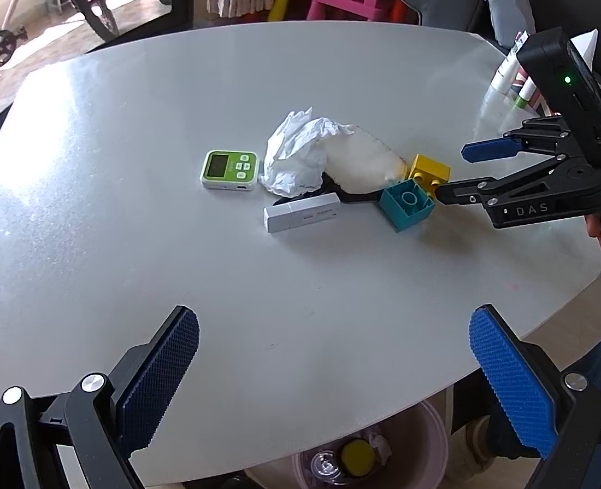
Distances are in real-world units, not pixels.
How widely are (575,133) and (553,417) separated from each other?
0.536 ft

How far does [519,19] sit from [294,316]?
30.18 inches

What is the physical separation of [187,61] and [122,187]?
0.214m

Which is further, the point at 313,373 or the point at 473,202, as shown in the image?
the point at 473,202

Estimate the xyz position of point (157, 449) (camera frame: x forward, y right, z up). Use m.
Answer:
(0.164, -0.090, -0.125)

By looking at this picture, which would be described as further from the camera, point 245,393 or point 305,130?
point 305,130

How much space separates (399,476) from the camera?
0.440 m

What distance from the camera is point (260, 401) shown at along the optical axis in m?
0.188

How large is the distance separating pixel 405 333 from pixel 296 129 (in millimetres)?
164

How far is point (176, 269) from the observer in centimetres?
22.8

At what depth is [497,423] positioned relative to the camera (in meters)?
0.421

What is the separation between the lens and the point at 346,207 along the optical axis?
0.270 meters

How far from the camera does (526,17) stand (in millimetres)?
490

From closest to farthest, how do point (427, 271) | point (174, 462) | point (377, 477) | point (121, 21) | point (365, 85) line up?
1. point (174, 462)
2. point (427, 271)
3. point (365, 85)
4. point (377, 477)
5. point (121, 21)

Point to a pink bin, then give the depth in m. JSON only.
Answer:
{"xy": [417, 488], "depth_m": 0.365}

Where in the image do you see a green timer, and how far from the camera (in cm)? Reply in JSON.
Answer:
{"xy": [229, 171], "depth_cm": 26.8}

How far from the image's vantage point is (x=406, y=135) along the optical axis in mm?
328

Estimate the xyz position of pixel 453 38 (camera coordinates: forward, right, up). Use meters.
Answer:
(0.524, 0.296, 0.408)

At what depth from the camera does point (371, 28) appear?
48.0cm

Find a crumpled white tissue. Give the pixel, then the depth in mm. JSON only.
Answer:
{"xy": [300, 152], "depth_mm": 239}
